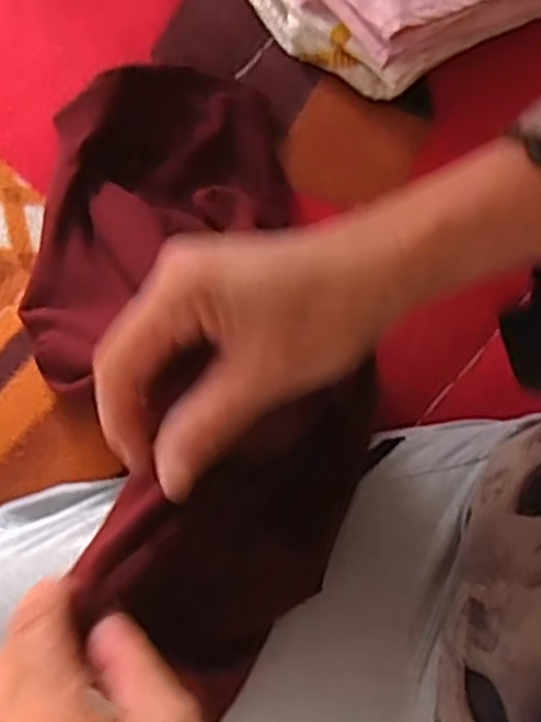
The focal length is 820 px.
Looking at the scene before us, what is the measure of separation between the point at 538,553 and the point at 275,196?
28.2cm

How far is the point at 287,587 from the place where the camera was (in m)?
0.370

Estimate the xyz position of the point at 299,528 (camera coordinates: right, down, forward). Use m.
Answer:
(0.010, 0.074, 0.368)

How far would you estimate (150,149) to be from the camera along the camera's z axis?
1.647 ft

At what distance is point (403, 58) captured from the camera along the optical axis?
49.4 cm

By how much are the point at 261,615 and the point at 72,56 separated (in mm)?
365

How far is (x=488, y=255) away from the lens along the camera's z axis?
29.6 centimetres

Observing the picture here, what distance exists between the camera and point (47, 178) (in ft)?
1.625

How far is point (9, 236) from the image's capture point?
1.590 feet

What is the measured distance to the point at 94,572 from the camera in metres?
0.283

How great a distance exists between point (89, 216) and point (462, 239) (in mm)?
256

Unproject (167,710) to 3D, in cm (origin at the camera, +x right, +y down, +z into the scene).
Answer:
(-3.3, 10.8, 25.2)

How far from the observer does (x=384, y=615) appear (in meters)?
0.386

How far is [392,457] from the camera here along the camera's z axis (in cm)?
43.4

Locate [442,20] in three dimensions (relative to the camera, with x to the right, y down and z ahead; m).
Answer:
(0.098, -0.202, 0.498)
